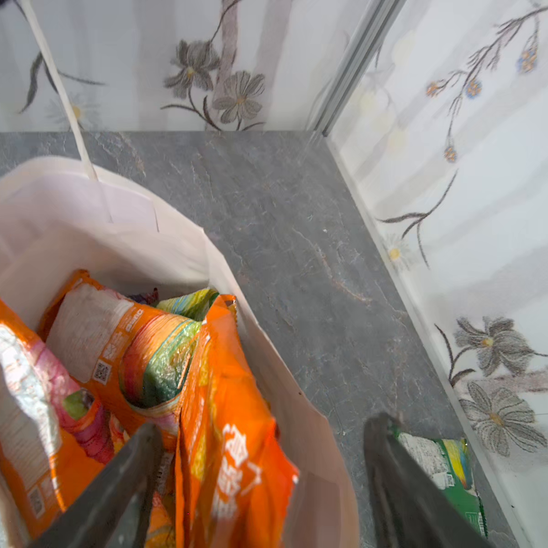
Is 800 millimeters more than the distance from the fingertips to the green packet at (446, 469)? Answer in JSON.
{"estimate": true}
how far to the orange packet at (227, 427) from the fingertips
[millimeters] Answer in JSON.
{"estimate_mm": 12}
